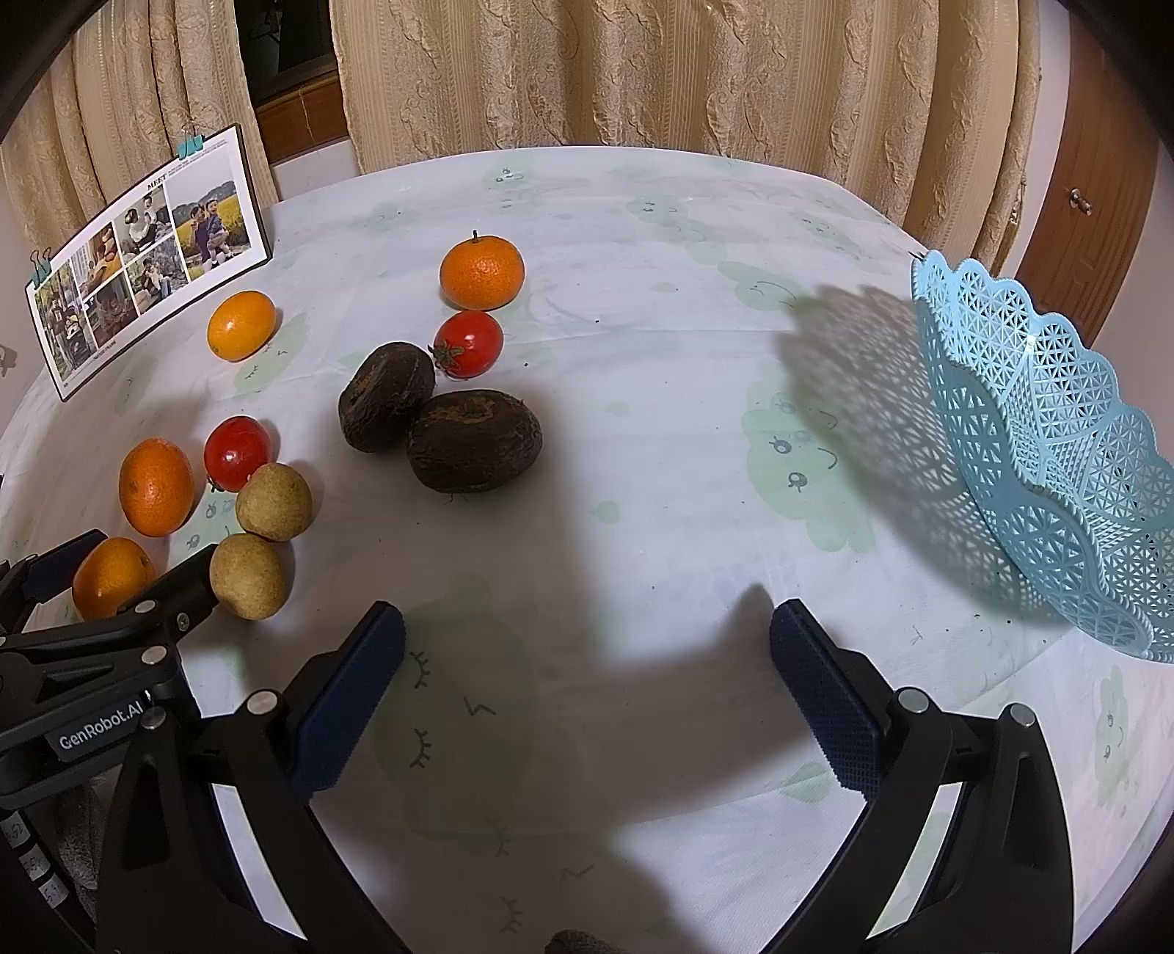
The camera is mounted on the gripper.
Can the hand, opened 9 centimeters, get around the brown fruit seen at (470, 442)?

Yes

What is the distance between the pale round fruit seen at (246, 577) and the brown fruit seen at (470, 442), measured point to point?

My estimate is 7.8 centimeters.

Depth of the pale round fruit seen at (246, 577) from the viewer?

About 10.0 centimeters from the camera.

